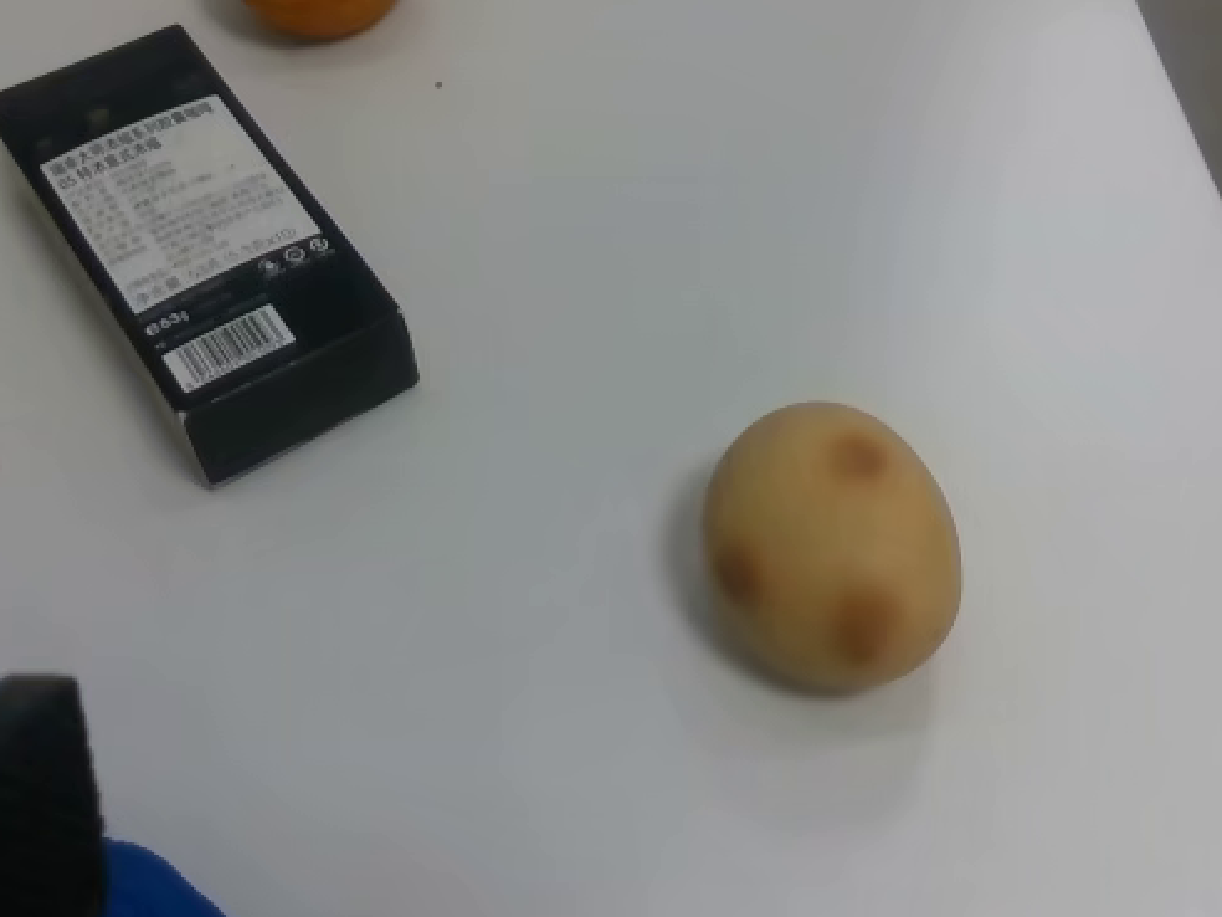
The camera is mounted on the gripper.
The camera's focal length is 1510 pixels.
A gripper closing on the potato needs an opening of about 6 cm.
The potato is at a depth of 37 cm.
